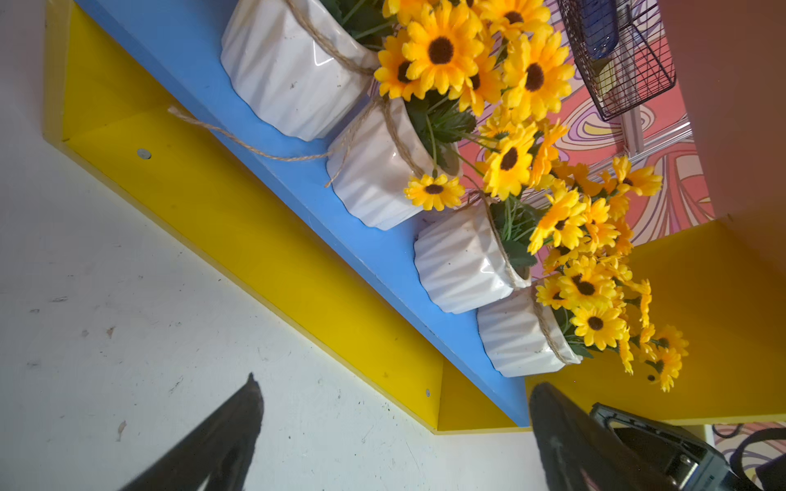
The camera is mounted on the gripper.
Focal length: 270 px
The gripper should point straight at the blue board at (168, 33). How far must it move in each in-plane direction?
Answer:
Slide 13.1 centimetres left and 11.7 centimetres up.
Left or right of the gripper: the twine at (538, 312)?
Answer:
Right, judging by the image.
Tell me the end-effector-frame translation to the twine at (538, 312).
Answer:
The gripper should go 14.1 centimetres right, 9.2 centimetres down and 14.8 centimetres forward.
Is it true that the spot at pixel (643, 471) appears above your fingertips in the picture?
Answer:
No.
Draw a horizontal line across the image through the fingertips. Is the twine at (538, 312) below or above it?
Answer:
In the image, the twine at (538, 312) is above the fingertips.
